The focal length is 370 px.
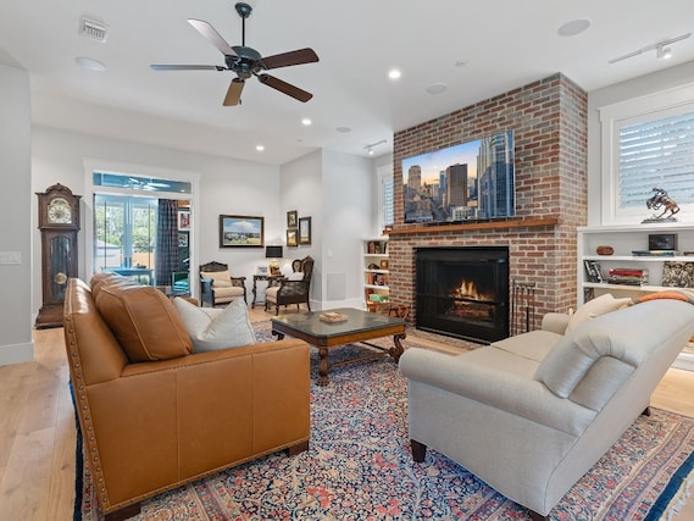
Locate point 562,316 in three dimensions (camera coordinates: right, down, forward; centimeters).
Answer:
(172, 45, 285)

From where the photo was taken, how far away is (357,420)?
2.40 meters

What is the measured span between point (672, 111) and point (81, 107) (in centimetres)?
671

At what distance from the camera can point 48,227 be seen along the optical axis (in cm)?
540

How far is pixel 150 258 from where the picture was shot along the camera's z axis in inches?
335

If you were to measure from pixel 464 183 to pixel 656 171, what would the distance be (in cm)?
187

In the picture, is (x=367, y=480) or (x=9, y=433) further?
(x=9, y=433)

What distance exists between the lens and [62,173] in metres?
5.90

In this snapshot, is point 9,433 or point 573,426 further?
point 9,433

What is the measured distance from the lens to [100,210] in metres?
7.74

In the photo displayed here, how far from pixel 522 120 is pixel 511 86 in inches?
15.3

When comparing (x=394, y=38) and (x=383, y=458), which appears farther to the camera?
(x=394, y=38)

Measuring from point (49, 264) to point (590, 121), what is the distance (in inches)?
286

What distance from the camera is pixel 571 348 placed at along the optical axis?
1.27 meters

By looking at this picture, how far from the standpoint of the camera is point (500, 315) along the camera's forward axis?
13.7ft

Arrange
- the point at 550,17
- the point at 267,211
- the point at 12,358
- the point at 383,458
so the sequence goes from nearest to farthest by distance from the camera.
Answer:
1. the point at 383,458
2. the point at 550,17
3. the point at 12,358
4. the point at 267,211

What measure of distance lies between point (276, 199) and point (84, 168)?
324 centimetres

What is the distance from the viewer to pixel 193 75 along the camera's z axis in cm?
385

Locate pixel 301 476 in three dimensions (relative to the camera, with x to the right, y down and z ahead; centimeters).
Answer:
(-22, 106, 182)

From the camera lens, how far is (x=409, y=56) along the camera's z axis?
3411 mm

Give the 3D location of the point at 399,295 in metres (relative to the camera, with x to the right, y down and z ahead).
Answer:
(0.79, 0.53, 5.46)

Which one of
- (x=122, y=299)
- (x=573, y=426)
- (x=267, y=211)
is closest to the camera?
(x=573, y=426)

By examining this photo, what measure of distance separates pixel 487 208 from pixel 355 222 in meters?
3.22
